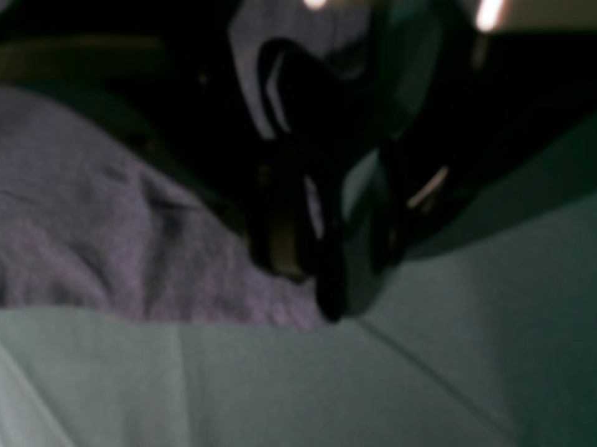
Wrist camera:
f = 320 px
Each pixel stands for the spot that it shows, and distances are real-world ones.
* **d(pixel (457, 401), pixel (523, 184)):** 0.07 m.
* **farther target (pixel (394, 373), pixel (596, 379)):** Pixel (394, 373).
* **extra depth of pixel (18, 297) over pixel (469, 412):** 0.15 m.
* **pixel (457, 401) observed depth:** 0.10 m.
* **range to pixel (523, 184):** 0.09 m.
